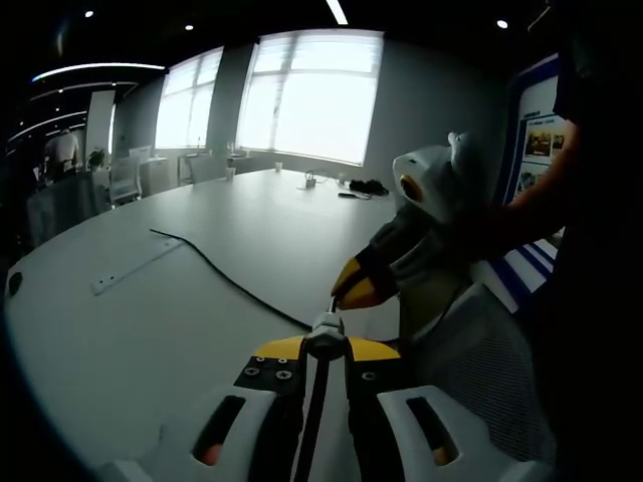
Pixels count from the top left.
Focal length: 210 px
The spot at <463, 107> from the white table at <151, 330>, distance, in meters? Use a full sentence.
The distance separating the spot at <463, 107> and the white table at <151, 330> is roughly 2.666 m.
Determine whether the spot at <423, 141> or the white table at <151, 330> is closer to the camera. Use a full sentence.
Of the spot at <423, 141> and the white table at <151, 330>, the camera is closer to the white table at <151, 330>.
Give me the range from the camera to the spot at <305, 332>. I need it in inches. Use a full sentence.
From the viewpoint of this photo, the spot at <305, 332> is 13.0 in away.
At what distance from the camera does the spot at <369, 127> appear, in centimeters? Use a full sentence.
The spot at <369, 127> lies at roughly 203.0 cm from the camera.
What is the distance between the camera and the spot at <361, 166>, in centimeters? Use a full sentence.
The distance between the lens and the spot at <361, 166> is 222.2 cm.
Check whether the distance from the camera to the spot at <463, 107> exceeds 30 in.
Yes.
